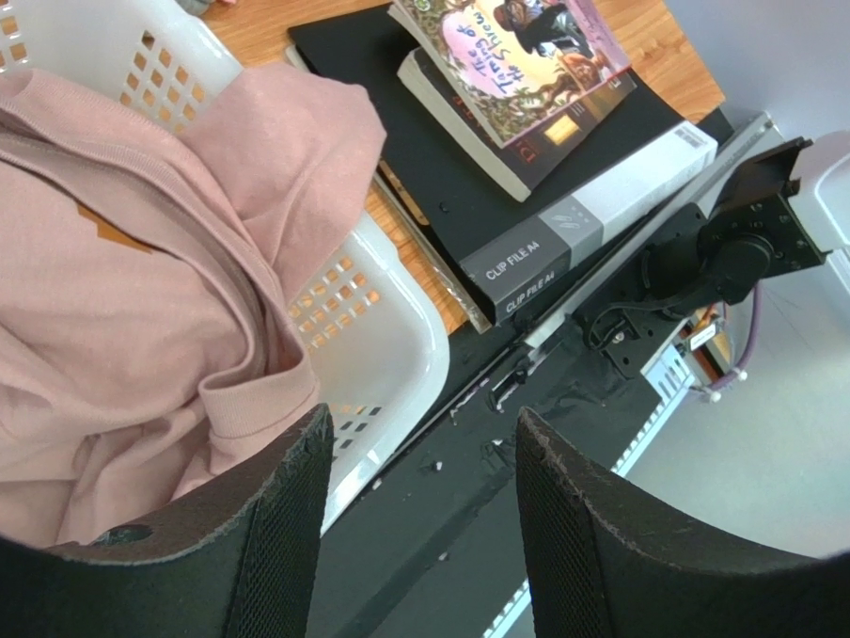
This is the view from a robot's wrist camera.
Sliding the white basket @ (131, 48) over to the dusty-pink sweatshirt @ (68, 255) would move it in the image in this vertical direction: down.
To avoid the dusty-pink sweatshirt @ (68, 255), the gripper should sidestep right.
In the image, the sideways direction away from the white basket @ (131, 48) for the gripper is right.
